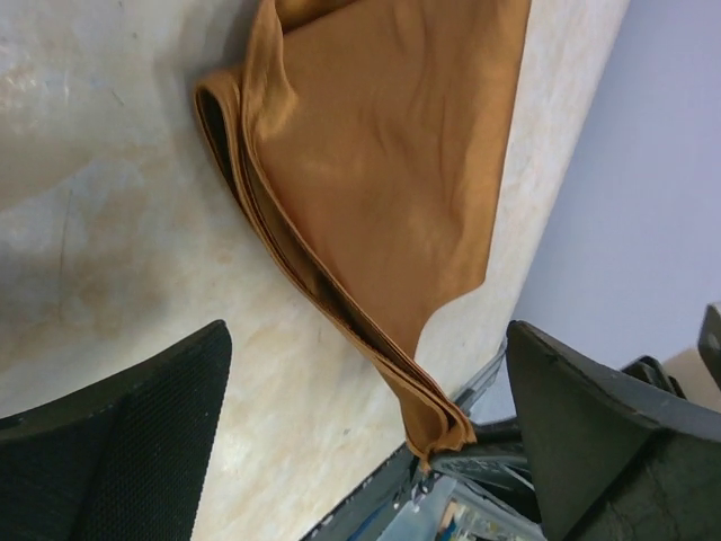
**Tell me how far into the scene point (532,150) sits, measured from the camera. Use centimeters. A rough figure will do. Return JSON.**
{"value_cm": 50}

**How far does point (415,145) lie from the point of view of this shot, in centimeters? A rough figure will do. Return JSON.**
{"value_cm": 25}

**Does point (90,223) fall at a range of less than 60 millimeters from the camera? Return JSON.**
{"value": false}

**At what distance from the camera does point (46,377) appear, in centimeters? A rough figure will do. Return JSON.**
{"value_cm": 13}

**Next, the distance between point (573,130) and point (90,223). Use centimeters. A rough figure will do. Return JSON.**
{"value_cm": 69}

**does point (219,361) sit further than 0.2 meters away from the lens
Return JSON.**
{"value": false}

